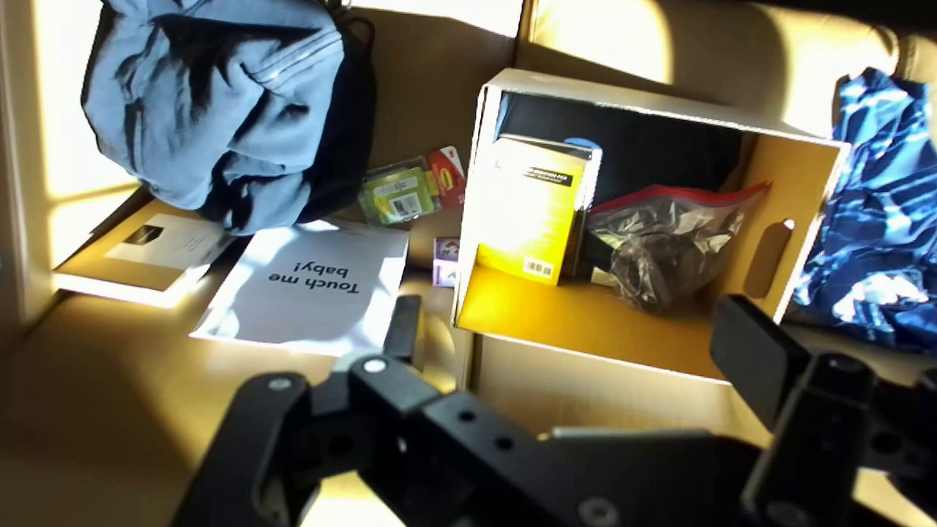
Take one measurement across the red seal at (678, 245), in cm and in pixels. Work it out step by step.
Physical size ≈ 17.5 cm
Edge pixels: (677, 187), (680, 300)
Size in pixels = √((680 − 677)² + (300 − 187)²) = 113 px
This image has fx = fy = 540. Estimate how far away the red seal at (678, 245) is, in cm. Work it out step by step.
Depth = focal length × physical size / size in pixels = 540 × 17.5 / 113 = 83.6 cm
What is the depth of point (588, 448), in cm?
9.5
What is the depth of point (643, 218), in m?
0.82
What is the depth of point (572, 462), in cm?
8.2
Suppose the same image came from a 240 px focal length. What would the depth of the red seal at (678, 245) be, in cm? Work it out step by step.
Depth = focal length × physical size / size in pixels = 240 × 17.5 / 113 = 37.2 cm
